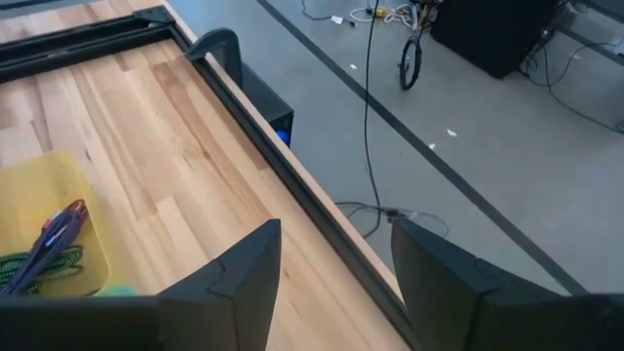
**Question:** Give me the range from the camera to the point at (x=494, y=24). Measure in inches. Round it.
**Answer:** That's 76 in.

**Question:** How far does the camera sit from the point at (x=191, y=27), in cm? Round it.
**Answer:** I'd say 208 cm.

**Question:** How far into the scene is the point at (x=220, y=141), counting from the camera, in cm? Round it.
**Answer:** 47 cm or so.

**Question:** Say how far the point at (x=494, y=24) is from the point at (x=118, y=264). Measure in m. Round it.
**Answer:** That's roughly 2.32 m.

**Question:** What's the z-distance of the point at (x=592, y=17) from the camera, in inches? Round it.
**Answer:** It's roughly 87 in from the lens.

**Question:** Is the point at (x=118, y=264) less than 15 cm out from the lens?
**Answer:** no

